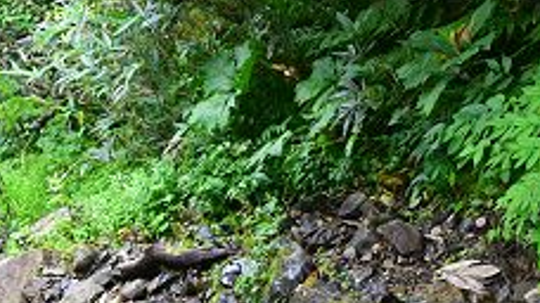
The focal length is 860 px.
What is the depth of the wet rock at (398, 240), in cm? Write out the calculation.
Edge pixels: (380, 236), (423, 236)
True size ~ 22.1 cm
Size in pixels = 423 - 380 = 43 px
Depth = focal length * true size / size in pixels = 860 * 22.1 / 43 = 442.0 cm
